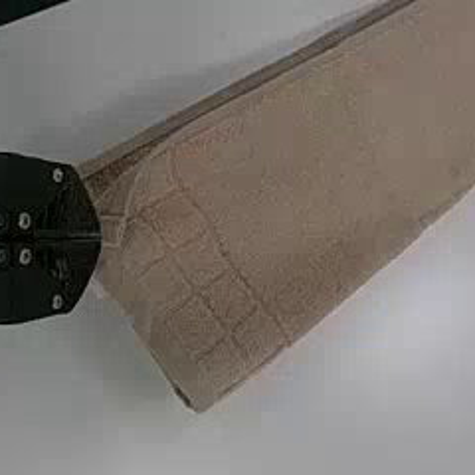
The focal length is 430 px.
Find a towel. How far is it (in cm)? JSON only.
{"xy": [333, 179], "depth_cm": 30.9}
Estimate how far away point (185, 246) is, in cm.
25.8
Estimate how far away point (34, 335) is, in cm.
23.3
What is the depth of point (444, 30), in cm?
36.5
